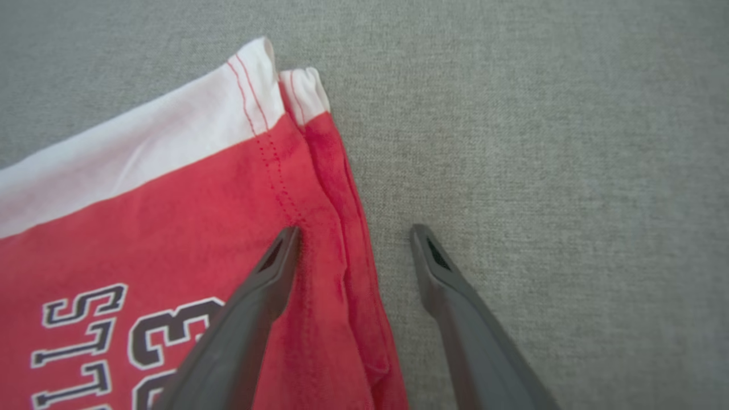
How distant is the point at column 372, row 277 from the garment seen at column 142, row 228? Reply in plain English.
approx 9.3 cm

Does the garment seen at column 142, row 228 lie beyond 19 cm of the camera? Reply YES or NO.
NO

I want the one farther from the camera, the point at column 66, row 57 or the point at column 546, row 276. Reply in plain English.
I'd go with the point at column 66, row 57.

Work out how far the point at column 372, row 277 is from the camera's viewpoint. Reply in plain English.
Close to 9.2 cm.

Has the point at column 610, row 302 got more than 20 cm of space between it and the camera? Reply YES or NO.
NO

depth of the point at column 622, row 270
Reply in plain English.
About 8.4 cm from the camera.

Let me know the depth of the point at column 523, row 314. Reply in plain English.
It's 8.6 cm away.

